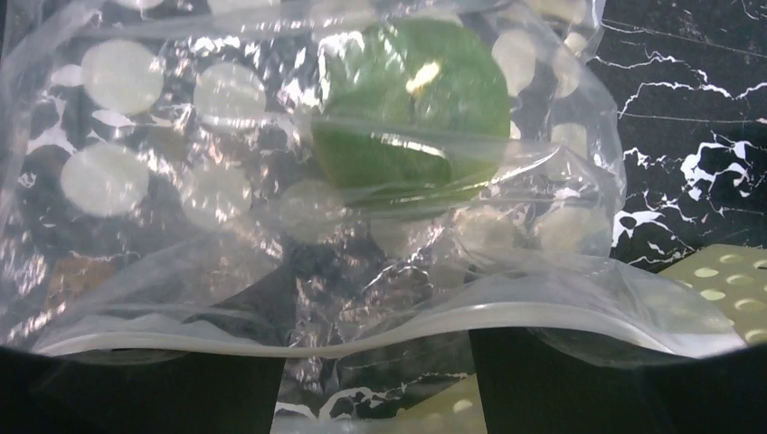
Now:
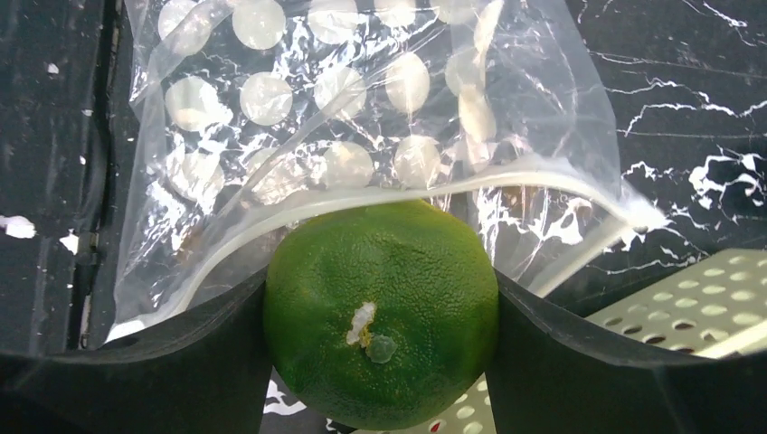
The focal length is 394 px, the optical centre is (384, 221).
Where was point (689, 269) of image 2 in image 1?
[675, 266]
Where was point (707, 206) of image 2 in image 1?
[696, 197]
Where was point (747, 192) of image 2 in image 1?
[735, 182]
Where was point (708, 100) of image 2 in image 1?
[706, 80]
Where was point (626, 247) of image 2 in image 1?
[613, 243]
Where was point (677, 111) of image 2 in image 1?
[674, 91]
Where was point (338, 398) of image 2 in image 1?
moved
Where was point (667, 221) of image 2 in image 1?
[656, 213]
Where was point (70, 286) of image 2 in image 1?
out of view
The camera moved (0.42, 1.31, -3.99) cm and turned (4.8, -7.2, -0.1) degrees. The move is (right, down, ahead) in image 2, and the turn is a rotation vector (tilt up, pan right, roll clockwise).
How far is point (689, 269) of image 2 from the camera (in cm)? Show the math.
Same point in image 1: (675, 266)
Lens distortion: small
With the camera's turn undone = (675, 266) rotated by (-4.8, 7.2, 0.1) degrees = (765, 308)
Parallax in x = 765 - 689 = 76 px
Pixels from centre = 765 - 384 = 381 px
Depth = (focal length * move right - pixels from centre * move ahead) / parallax = (394 * 0.42 - 381 * (-3.99)) / 76 = (165.48 - (-1520.19)) / 76 = 1685.67 / 76 = 22.2 cm
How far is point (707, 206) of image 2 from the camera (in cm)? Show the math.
Same point in image 1: (696, 197)
Lens distortion: small
With the camera's turn undone = (696, 197) rotated by (-4.8, 7.2, 0.1) degrees = (785, 230)
Parallax in x = 785 - 707 = 78 px
Pixels from centre = 785 - 384 = 401 px
Depth = (focal length * move right - pixels from centre * move ahead) / parallax = (394 * 0.42 - 401 * (-3.99)) / 78 = (165.48 - (-1599.99)) / 78 = 1765.47 / 78 = 22.6 cm
